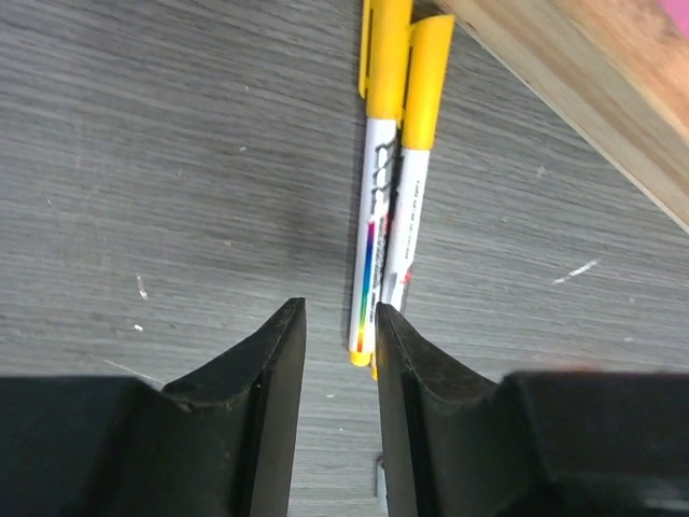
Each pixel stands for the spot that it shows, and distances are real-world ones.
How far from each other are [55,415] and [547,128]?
0.580ft

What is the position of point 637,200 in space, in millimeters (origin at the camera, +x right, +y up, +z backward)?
(130, 26, -186)

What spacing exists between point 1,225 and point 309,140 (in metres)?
0.10

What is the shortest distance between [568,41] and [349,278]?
106 mm

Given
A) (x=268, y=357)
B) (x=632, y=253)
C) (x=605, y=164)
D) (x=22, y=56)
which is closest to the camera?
(x=268, y=357)

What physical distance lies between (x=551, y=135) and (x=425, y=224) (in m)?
0.06

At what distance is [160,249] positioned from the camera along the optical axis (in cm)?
15.0

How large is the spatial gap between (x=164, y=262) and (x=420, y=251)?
98mm

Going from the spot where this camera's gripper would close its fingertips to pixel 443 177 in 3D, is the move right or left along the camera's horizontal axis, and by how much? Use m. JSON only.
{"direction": "right", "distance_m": 0.040}

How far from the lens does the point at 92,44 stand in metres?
0.12

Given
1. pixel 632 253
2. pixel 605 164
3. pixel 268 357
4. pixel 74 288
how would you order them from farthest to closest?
pixel 632 253
pixel 605 164
pixel 74 288
pixel 268 357

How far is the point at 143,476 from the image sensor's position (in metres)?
0.04

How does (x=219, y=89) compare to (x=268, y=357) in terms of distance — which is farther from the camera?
(x=219, y=89)

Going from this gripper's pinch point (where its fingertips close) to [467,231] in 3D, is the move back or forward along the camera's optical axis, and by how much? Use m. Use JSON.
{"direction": "forward", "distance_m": 0.024}

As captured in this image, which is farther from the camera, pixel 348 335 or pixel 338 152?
pixel 348 335

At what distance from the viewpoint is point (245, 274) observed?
161 mm

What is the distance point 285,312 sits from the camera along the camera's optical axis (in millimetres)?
125

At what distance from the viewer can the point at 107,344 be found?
16.0 cm

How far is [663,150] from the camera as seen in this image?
0.433ft

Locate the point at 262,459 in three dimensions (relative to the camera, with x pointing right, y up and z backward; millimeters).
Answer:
(-14, -34, -71)

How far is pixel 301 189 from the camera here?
0.15 m

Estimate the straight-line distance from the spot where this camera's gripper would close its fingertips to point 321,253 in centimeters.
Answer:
2.5

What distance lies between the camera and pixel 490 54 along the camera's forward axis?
14.7 centimetres

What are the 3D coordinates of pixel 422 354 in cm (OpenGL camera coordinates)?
(1.7, -2.1, -9.3)

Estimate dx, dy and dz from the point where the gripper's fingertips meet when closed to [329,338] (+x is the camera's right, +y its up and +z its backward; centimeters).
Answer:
(-0.4, -1.7, -3.1)

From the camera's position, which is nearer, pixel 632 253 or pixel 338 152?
pixel 338 152

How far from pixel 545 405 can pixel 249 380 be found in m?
0.06
